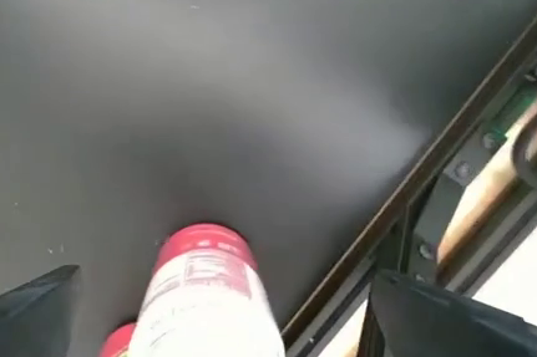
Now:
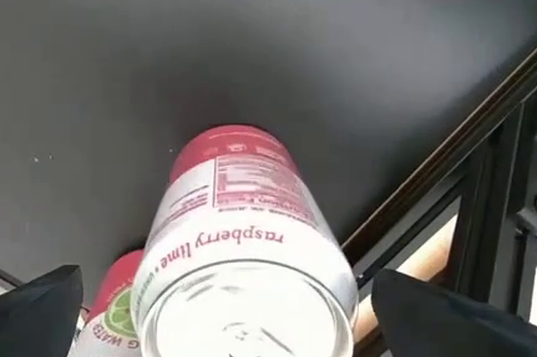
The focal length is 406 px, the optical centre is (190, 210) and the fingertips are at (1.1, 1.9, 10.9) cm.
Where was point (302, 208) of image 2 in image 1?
[245, 289]
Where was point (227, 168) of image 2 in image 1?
[195, 260]
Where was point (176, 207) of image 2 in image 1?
[158, 289]
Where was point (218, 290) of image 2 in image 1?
[189, 348]
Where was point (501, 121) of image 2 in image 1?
[396, 218]
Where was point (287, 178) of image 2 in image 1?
[237, 267]
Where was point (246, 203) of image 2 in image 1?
[208, 283]
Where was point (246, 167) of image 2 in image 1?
[208, 259]
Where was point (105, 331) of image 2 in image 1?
out of view
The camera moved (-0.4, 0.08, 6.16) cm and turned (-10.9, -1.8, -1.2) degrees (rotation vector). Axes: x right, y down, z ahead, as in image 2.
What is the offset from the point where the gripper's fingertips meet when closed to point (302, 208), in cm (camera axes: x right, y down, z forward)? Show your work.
Match in image 1: (245, 289)
Lens distortion: small
Without the rotation = (245, 289) rotated by (10.9, 1.8, 1.2) degrees = (256, 212)
Disparity in x = 256 - 302 = -46 px
Pixels from centre = 256 - 190 = 66 px
Depth = (focal length × move right - pixels from centre × move ahead) / disparity = (406 × (-0.4) - 66 × 6.16) / (-46) = (-162.4 - 406.56) / (-46) = -568.96 / (-46) = 12.4 cm
Right of the camera = (x - centre x) × depth / focal length = (302 - 190) × 12.4 / 406 = 3.4 cm
Down from the camera = (y - centre y) × depth / focal length = (208 - 210) × 12.4 / 406 = -0.1 cm
Offset = (right, down, depth) - fingertips = (3.4, -0.1, 12.4) - (1.1, 1.9, 10.9) = (2.3, -2.0, 1.5) cm
Between the fingers? no
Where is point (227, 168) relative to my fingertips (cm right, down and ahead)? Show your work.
Match in image 1: (195, 260)
Lens distortion: small
Without the rotation = (195, 260) rotated by (10.9, 1.8, 1.2) degrees = (208, 183)
Disparity in x = 208 - 227 = -19 px
Pixels from centre = 208 - 190 = 18 px
Depth = (focal length × move right - pixels from centre × move ahead) / disparity = (406 × (-0.4) - 18 × 6.16) / (-19) = (-162.4 - 110.88) / (-19) = -273.28 / (-19) = 14.4 cm
Right of the camera = (x - centre x) × depth / focal length = (227 - 190) × 14.4 / 406 = 1.3 cm
Down from the camera = (y - centre y) × depth / focal length = (168 - 210) × 14.4 / 406 = -1.5 cm
Offset = (right, down, depth) - fingertips = (1.3, -1.5, 14.4) - (1.1, 1.9, 10.9) = (0.2, -3.4, 3.5) cm
Between the fingers? no
